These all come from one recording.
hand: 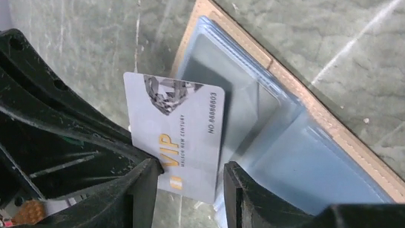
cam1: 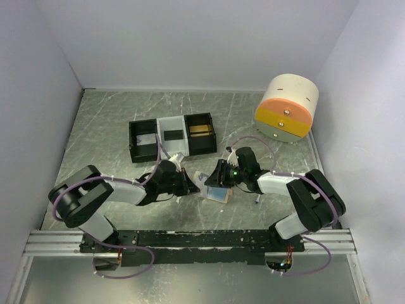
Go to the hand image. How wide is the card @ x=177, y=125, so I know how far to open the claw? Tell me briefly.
Somewhere near 5.4cm.
